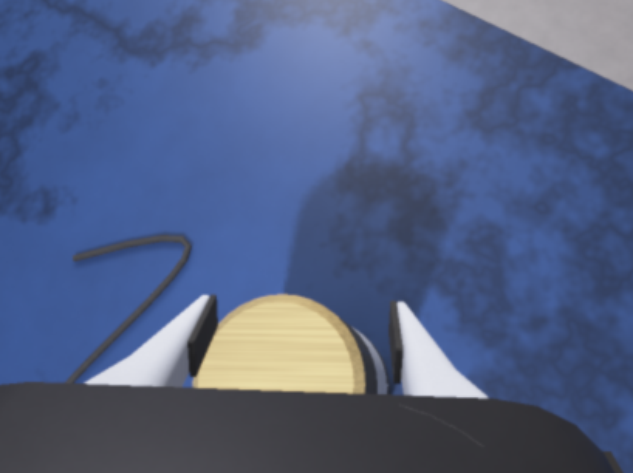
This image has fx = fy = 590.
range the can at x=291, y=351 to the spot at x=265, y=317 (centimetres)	2
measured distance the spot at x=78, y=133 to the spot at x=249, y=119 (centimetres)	13
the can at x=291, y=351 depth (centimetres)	25
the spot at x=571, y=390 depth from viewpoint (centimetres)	32
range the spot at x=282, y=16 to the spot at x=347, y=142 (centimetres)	11
